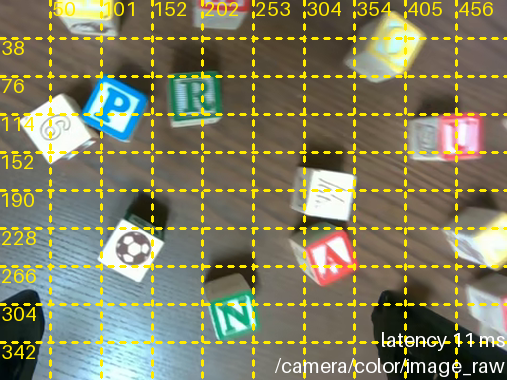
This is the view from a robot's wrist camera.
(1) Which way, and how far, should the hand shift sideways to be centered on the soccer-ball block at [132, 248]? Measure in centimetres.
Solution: 4.4 centimeters left
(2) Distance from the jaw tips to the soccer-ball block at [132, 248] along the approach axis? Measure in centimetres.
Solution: around 10.1 centimeters
